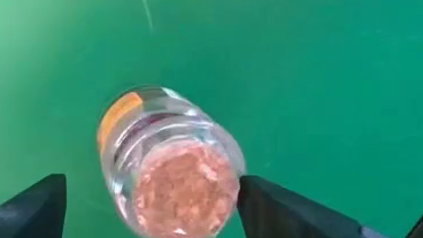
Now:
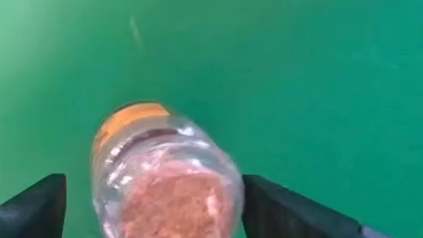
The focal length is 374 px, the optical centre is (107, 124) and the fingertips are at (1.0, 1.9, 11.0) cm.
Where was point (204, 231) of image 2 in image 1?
[209, 207]
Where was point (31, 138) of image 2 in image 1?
[42, 125]
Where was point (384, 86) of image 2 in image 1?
[387, 67]
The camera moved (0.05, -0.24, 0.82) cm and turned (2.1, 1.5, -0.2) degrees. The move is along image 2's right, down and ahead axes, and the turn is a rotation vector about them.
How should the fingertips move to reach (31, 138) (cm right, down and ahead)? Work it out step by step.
In image 1: (42, 125)
Lens distortion: small
Without the rotation = (42, 125) rotated by (-2.1, -1.5, 0.2) degrees = (32, 139)
Shift in x = 32 - 31 = 1 px, too small to triangulate
Estimated depth: about 14.5 cm
Right of the camera = (x - centre x) * depth / focal length = (31 - 107) * 14.5 / 374 = -2.9 cm
Down from the camera = (y - centre y) * depth / focal length = (138 - 124) * 14.5 / 374 = 0.5 cm
From the fingertips = (right, down, depth) - fingertips = (-2.9, 0.5, 14.5) - (1.0, 1.9, 11.0) = (-3.9, -1.4, 3.5) cm
Between the fingers? no
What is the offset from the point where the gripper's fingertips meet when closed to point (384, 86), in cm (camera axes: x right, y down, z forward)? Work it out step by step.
In image 1: (387, 67)
Lens distortion: small
Without the rotation = (387, 67) rotated by (-2.1, -1.5, 0.2) degrees = (371, 83)
Shift in x = 371 - 384 = -13 px
Pixels from centre = 371 - 107 = 264 px
Depth = (focal length * move right - pixels from centre * move ahead) / shift = (374 * 0.05 - 264 * 0.82) / (-13) = (18.7 - 216.48) / (-13) = -197.78 / (-13) = 15.2 cm
Right of the camera: about 11.4 cm
Down from the camera: about -1.6 cm
From the fingertips = (right, down, depth) - fingertips = (11.4, -1.6, 15.2) - (1.0, 1.9, 11.0) = (10.4, -3.5, 4.2) cm
Between the fingers? no
